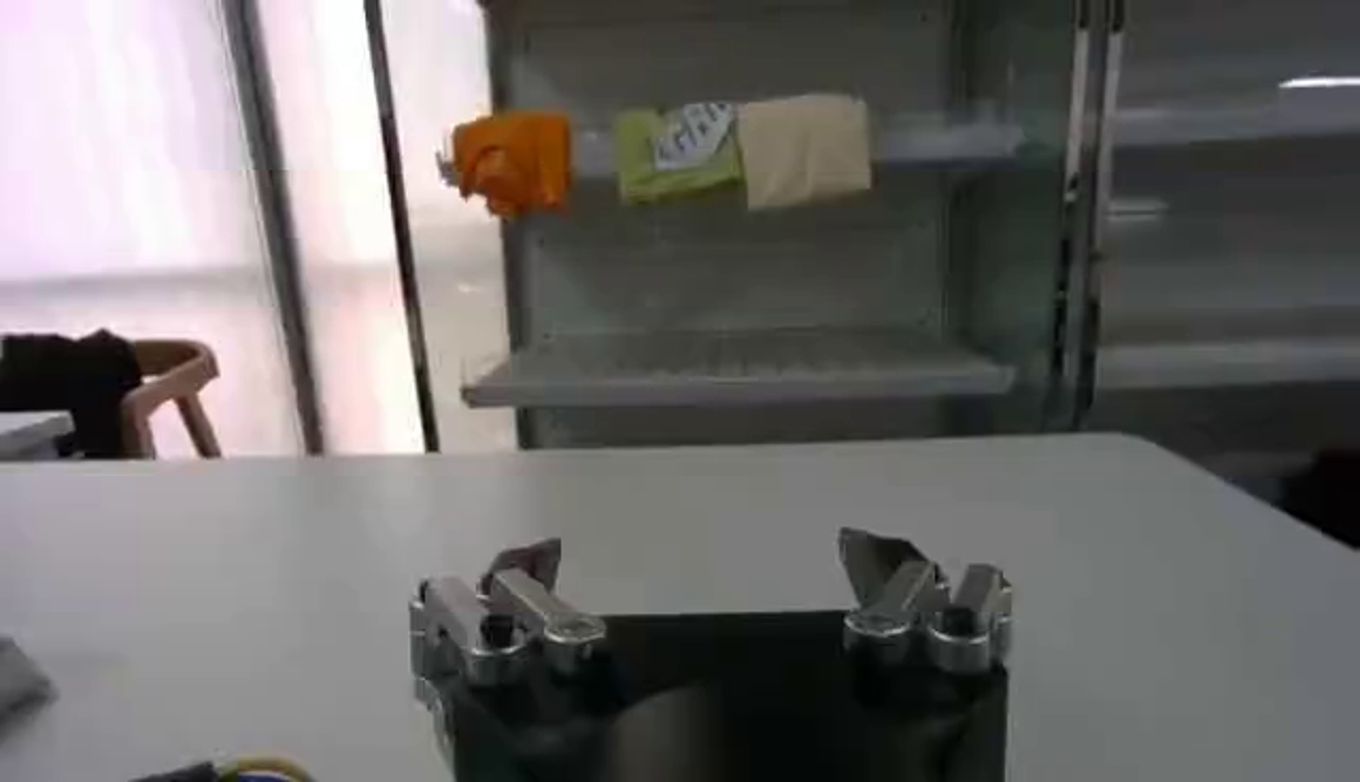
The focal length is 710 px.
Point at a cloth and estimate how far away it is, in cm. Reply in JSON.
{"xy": [804, 134], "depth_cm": 105.9}
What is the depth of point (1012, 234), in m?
1.153
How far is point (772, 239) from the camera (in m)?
1.459
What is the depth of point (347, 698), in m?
0.310
